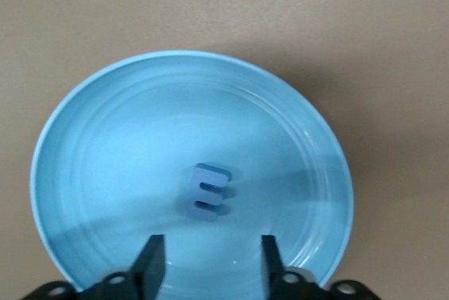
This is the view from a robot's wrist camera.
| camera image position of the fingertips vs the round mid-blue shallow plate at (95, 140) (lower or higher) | Lower. |
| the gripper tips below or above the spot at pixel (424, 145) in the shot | Below. |
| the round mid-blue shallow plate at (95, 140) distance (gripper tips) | 100 mm. |
